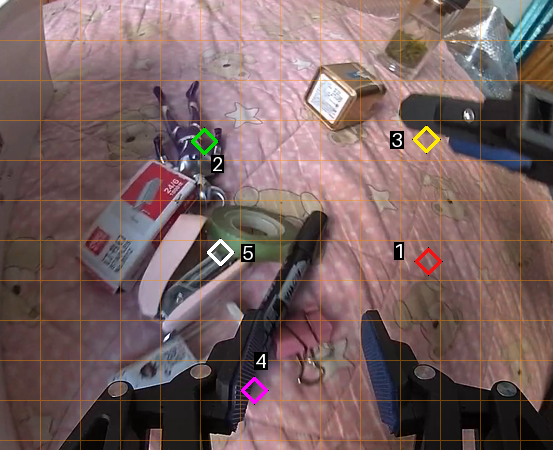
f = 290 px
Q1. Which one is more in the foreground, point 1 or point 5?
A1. point 5

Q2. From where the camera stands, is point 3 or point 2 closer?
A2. point 2

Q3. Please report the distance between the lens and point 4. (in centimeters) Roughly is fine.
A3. 13

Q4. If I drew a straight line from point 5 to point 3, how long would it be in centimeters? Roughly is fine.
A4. 26

